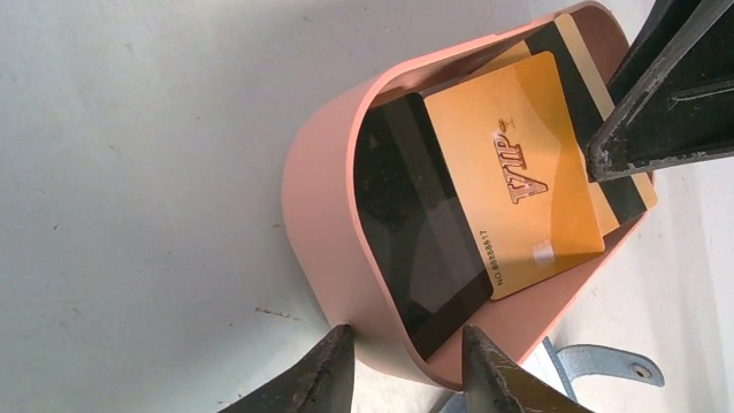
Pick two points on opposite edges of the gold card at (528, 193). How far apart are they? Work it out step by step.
True size ≈ 8.4 cm
Endpoints: (487, 74), (556, 273)
Size in the image = √((556 - 487)² + (273 - 74)²) = 211 px
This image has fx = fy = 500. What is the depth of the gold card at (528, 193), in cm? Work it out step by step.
Depth = focal length × true size / size in the image = 500 × 8.4 / 211 = 19.9 cm
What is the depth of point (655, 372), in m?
0.23
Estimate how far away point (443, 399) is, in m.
0.20
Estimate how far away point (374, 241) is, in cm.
16.2
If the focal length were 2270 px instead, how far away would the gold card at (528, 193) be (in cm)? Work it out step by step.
Depth = focal length × true size / size in the image = 2270 × 8.4 / 211 = 90.4 cm
